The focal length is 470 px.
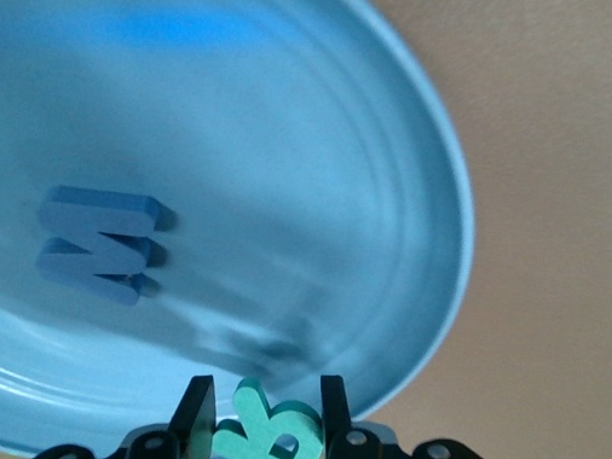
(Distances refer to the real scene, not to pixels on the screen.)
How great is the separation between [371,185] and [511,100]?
0.04 meters

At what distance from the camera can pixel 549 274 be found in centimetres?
16.3

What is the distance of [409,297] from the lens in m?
0.15

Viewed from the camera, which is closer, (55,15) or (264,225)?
(55,15)

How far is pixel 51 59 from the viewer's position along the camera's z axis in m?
0.11

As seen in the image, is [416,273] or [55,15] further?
[416,273]

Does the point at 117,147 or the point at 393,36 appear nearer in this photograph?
the point at 393,36

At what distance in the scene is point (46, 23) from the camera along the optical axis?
0.332ft

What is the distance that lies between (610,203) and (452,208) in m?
0.06

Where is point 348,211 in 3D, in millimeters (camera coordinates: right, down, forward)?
(12, -5, 137)

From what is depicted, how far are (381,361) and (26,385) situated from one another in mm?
132

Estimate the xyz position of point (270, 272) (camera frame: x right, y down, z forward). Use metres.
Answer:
(-0.012, 0.014, 0.151)

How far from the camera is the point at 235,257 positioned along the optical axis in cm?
14.7

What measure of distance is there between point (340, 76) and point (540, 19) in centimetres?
5.0

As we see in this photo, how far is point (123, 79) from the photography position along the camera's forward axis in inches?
4.34

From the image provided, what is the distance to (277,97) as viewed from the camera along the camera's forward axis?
0.377ft

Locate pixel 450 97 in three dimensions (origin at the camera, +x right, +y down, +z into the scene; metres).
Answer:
(0.037, -0.034, 0.121)

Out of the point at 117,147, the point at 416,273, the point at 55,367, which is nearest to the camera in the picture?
the point at 117,147

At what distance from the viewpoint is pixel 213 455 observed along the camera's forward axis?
0.586 ft

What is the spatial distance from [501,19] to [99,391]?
7.23 inches

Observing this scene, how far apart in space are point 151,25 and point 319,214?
6.6 centimetres

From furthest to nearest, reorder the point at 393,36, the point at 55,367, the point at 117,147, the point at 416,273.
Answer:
the point at 55,367 > the point at 416,273 > the point at 117,147 > the point at 393,36

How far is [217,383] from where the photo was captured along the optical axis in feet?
0.59
